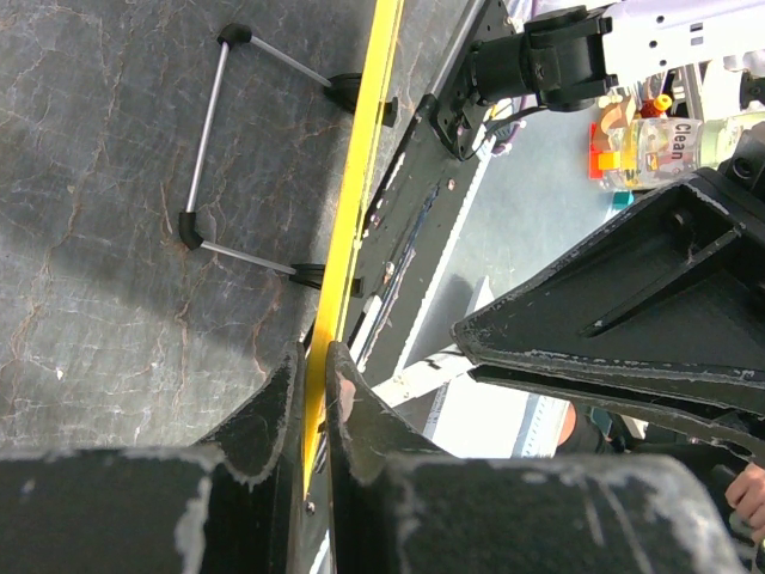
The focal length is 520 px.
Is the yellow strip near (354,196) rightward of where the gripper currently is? Yep.
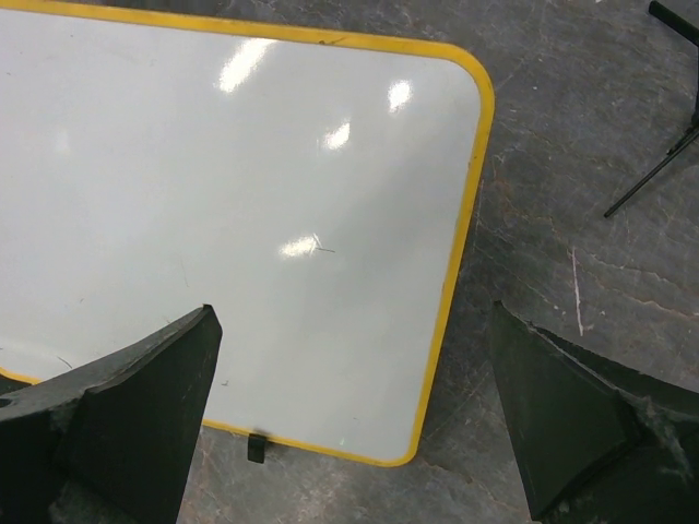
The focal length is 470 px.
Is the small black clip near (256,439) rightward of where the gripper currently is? Nope.
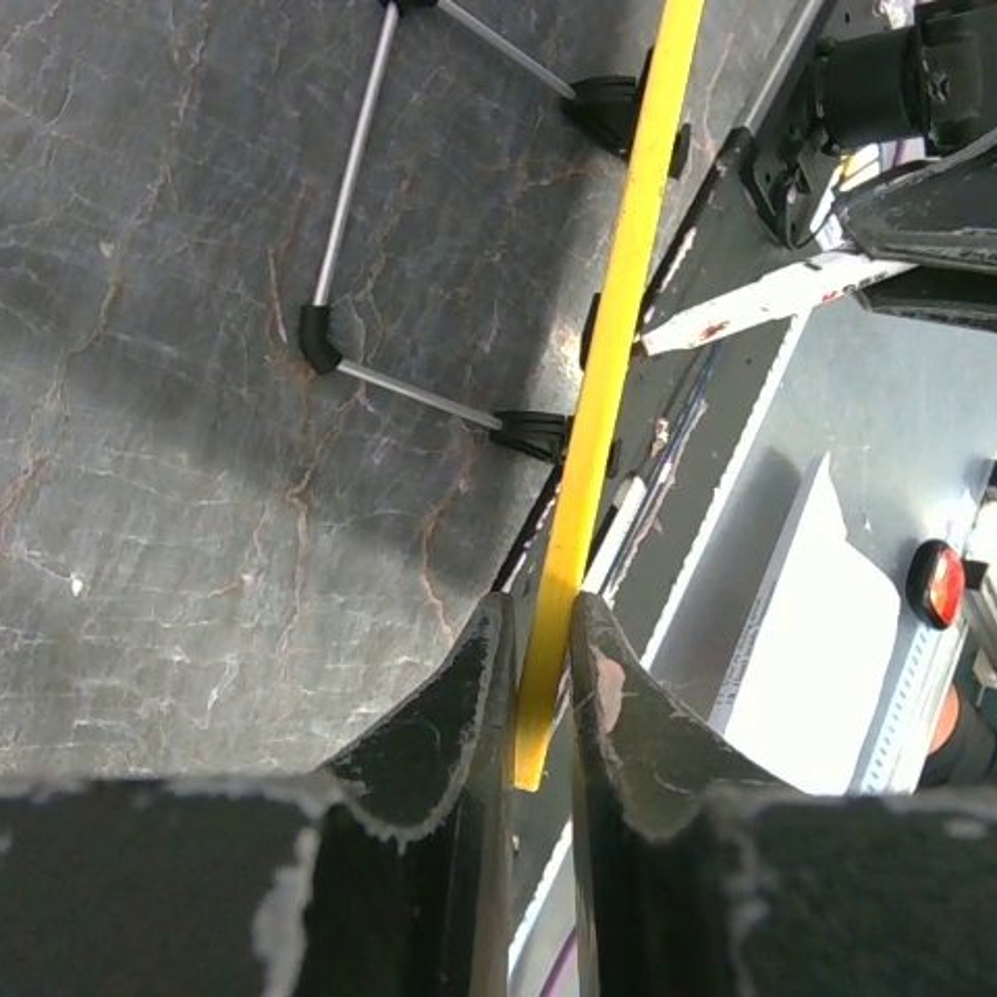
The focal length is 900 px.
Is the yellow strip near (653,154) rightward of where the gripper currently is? Yep.
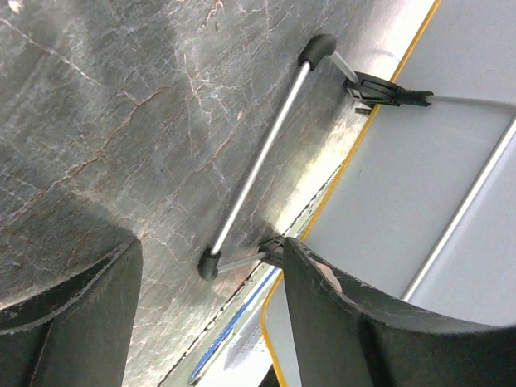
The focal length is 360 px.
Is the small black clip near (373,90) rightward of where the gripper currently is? Yep.
